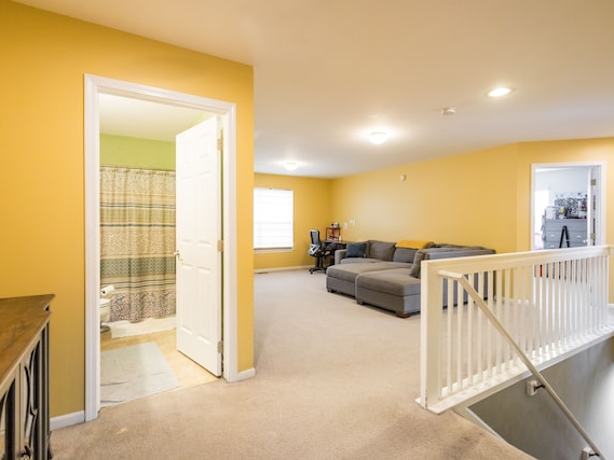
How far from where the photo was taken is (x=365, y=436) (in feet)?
6.09

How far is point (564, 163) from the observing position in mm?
4601

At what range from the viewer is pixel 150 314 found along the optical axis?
169 inches

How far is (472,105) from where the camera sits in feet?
10.8

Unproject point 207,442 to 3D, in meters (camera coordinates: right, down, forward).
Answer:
(-0.53, 1.14, 1.83)

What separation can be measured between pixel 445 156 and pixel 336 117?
9.86 ft

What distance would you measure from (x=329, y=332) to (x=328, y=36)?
9.12ft

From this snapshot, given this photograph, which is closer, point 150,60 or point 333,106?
point 150,60

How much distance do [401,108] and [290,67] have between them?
1.40 m

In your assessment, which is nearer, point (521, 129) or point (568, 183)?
point (521, 129)

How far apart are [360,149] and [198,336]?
3838 millimetres

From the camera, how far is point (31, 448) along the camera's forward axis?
4.35 feet

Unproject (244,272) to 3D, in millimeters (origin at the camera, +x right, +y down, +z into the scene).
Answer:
(-465, 315, 2539)

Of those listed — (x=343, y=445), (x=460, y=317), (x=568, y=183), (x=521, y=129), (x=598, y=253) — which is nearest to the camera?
(x=343, y=445)

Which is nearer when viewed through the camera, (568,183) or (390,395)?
(390,395)

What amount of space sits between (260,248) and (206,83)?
5.83m

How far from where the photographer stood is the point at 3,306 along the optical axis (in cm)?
146

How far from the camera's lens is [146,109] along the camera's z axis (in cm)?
318

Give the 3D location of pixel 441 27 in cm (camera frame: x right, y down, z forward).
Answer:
(80, -121, 199)

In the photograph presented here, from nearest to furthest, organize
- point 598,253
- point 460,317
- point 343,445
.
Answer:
point 343,445 < point 460,317 < point 598,253

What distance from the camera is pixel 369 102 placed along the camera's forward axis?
330cm

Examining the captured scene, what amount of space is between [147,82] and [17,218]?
107 centimetres

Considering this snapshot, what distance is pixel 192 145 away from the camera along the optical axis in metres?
2.88
